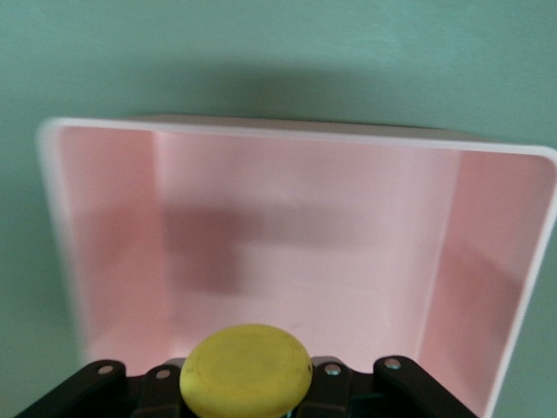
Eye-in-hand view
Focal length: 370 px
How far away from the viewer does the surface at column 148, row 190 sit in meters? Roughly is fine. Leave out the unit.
0.28
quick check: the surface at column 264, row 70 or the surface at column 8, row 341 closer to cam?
surface at column 264, row 70
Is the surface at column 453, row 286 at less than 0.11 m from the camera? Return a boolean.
false
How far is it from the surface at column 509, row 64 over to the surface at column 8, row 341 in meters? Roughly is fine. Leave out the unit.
0.51
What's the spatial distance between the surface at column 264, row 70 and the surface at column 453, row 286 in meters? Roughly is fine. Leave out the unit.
0.21
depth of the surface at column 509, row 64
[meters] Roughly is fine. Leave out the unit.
0.23
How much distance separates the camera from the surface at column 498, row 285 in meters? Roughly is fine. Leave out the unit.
0.22
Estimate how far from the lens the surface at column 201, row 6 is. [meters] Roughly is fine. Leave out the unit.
0.24
